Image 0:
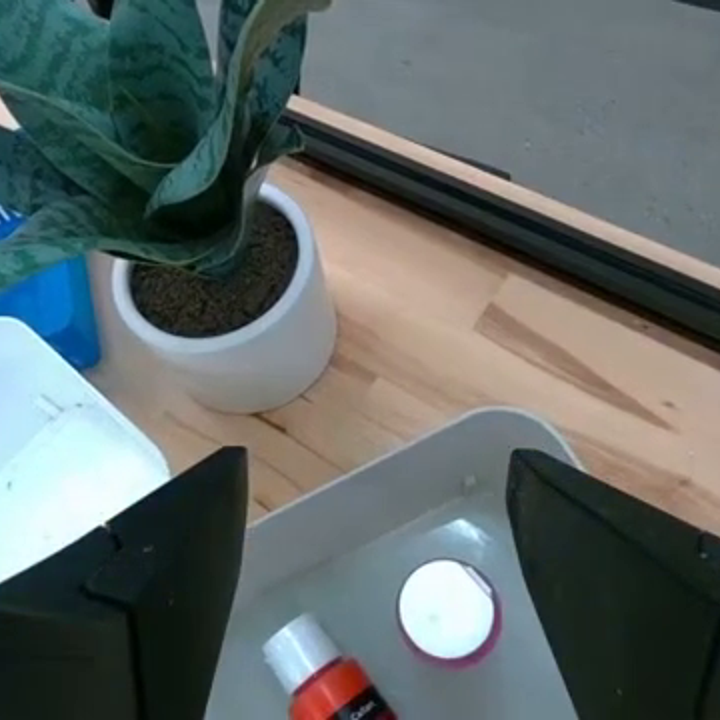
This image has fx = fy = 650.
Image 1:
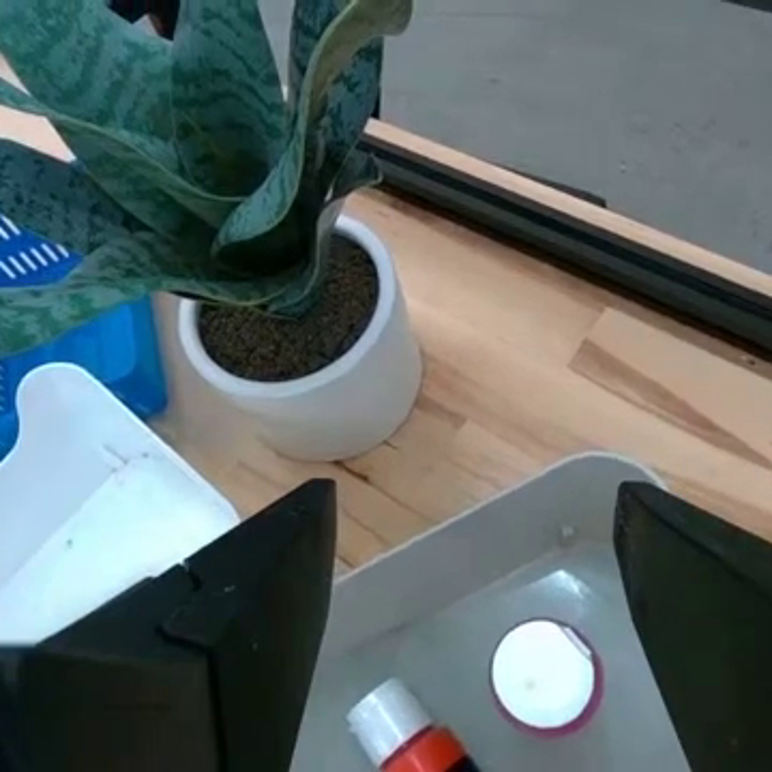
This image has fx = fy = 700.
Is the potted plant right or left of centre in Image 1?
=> left
